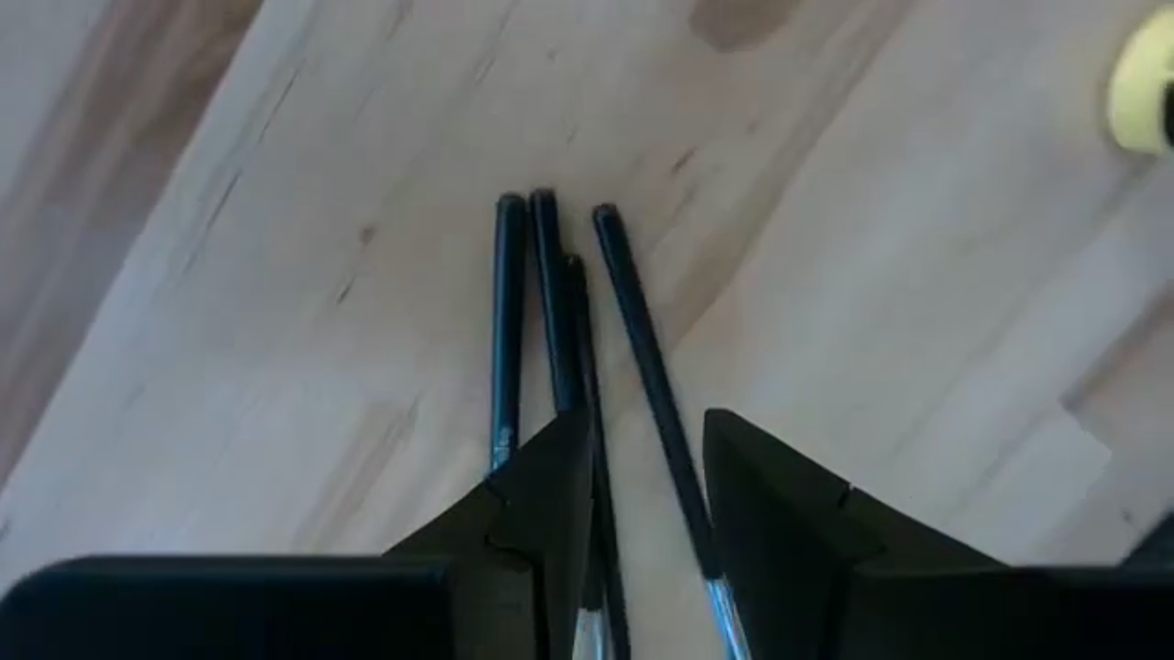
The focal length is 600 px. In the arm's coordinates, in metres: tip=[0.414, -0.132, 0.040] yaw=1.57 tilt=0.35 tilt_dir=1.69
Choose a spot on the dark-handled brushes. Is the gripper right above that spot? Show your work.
Dark-handled brushes: at (553, 314)
Going straight down, the gripper lands at: (600, 390)
Offset right in the picture ≈ -0.012 m
Offset up in the picture ≈ 0.020 m
Picture right, in the arm's axes = (cos(yaw), sin(yaw)) = (cos(1.57), sin(1.57)) = (0.001, 1.000)
Picture up, in the arm's axes = (-sin(yaw), cos(yaw)) = (-1.000, 0.001)
Move = offset right × picture right + offset up × picture up = -0.012 × (0.001, 1.000) + 0.020 × (-1.000, 0.001) = (-0.020, -0.012) m
New position = tip + move = (0.414, -0.132) + (-0.020, -0.012) = (0.394, -0.144) m
Distance to move = √((-0.020)² + (-0.012)²) = 0.023 m
Lined up (within 0.02 m)? 0.023 ≥ 0.02, so no
